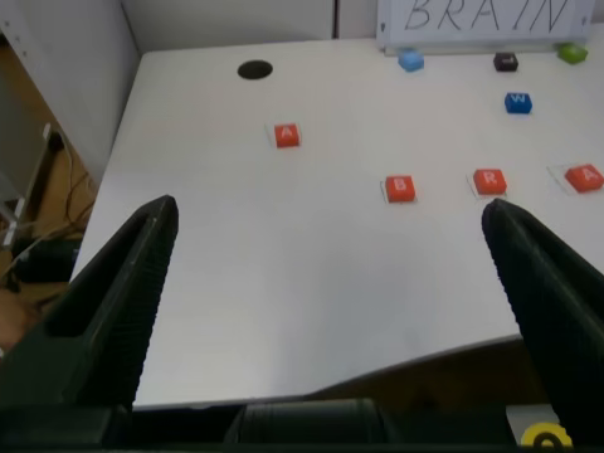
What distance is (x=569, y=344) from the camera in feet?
0.278

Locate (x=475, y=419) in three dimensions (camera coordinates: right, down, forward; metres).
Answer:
(0.140, 0.156, 0.328)

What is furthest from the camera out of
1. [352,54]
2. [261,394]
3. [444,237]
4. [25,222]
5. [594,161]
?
[25,222]

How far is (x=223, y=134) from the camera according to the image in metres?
0.573

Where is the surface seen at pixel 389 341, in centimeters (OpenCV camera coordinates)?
(8.3, 10.9, 38.5)

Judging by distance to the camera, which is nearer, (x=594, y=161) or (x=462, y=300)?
(x=462, y=300)

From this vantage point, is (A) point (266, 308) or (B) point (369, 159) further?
(B) point (369, 159)

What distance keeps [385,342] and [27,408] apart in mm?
355

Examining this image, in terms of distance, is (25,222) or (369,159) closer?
(369,159)

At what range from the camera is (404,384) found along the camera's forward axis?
0.380 meters

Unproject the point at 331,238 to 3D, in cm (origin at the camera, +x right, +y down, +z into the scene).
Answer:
(3.3, 1.3, 46.0)

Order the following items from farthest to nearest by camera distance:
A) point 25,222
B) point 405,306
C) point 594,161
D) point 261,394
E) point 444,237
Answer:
point 25,222
point 594,161
point 444,237
point 405,306
point 261,394

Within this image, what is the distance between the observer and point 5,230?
130.4cm

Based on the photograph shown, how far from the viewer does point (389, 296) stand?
414 millimetres

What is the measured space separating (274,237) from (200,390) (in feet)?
0.586

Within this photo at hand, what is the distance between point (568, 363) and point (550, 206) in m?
0.465

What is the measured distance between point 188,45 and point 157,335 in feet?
1.790

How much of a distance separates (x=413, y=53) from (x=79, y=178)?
52.15 inches

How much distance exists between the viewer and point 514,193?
1.623 feet

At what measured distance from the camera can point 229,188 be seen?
51.1 centimetres

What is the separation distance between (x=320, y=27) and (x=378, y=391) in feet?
1.963

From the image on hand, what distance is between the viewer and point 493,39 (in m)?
0.670

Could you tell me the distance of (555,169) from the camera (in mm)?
519
